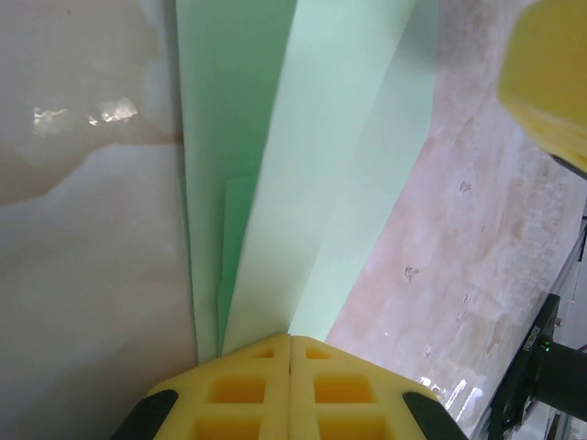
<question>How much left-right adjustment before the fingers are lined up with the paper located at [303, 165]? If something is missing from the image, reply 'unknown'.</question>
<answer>The lateral offset of the paper located at [303, 165] from the gripper fingertips is 0.3 centimetres to the right.</answer>
